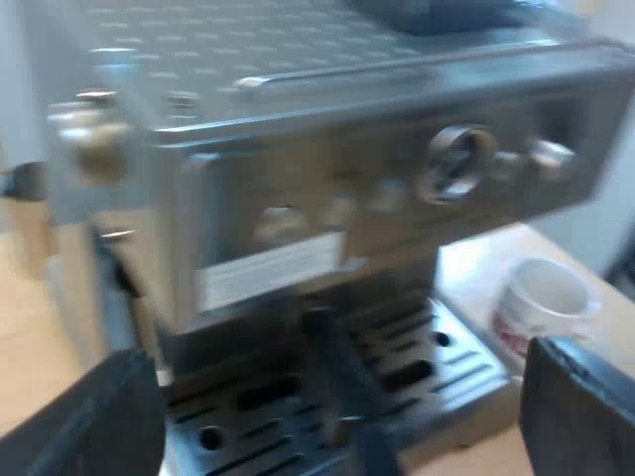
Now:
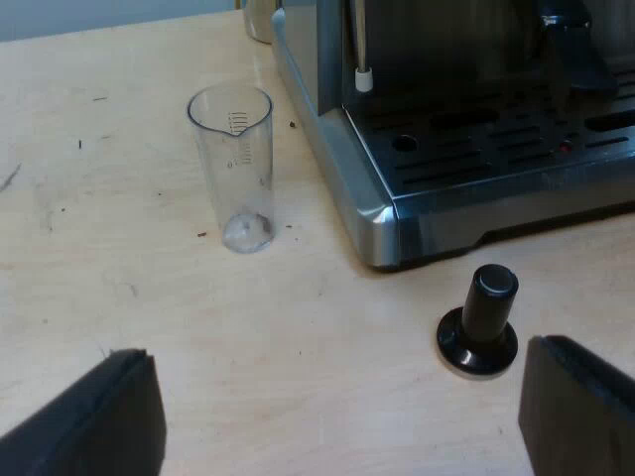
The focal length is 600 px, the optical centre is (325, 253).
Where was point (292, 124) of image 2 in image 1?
hidden
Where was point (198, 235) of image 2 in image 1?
out of view
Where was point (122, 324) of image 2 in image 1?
out of view
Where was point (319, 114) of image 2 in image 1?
hidden
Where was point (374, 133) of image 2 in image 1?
[177, 428]
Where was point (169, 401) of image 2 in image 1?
out of view
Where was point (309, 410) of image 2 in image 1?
out of view
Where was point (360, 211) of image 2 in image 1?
out of view
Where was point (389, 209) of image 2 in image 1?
out of view
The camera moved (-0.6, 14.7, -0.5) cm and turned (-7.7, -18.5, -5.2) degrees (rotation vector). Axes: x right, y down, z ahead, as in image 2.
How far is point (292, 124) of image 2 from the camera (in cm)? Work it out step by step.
Match in image 1: hidden, so can't triangulate
Depth by eye ≈ 54.0 cm
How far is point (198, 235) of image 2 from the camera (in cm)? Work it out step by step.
Match in image 1: out of view, so can't triangulate
Depth by eye ≈ 44.8 cm
